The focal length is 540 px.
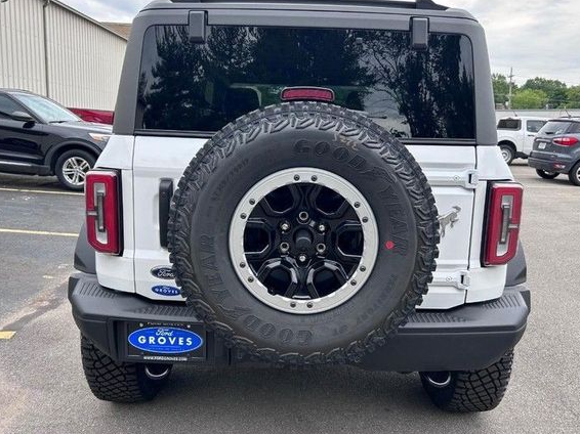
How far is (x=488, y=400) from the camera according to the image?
2798 millimetres

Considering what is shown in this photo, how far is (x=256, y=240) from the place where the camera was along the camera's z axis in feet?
7.08

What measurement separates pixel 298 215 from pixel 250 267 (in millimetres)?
276

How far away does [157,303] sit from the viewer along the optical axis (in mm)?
2438

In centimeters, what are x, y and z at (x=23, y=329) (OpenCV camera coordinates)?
(-190, 80, 386)

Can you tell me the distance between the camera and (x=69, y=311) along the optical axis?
420 cm

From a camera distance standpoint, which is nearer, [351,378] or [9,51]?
[351,378]

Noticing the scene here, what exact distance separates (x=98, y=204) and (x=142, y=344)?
0.64 metres

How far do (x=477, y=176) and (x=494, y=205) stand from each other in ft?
0.48

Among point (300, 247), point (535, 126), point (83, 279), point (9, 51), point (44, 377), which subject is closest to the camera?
point (300, 247)

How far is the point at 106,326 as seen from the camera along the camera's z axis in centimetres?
235

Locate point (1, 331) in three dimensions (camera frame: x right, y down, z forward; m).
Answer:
(-2.03, 0.80, 3.81)

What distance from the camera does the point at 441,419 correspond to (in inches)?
114

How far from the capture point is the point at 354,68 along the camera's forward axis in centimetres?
241

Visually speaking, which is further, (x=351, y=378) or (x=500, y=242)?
(x=351, y=378)

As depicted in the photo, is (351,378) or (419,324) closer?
(419,324)

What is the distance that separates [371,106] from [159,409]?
6.36ft

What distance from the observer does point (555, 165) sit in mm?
13600

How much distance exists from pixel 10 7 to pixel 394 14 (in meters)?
14.8

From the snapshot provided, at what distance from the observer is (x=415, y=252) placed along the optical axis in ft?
6.70

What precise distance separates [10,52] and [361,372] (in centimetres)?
1421

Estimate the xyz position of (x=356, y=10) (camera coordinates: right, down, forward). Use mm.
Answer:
(292, -912, 2363)

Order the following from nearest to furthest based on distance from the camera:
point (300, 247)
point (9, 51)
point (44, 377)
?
point (300, 247), point (44, 377), point (9, 51)
